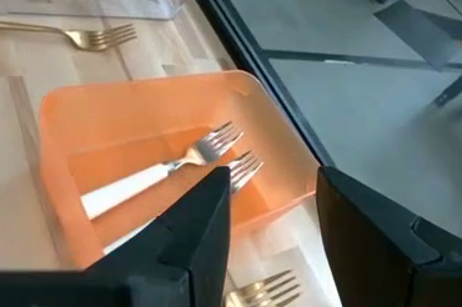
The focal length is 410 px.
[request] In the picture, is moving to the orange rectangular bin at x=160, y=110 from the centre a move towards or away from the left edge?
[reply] towards
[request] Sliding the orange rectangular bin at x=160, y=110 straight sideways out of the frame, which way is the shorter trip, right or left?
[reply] left
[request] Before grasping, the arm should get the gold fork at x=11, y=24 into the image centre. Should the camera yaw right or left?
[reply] left
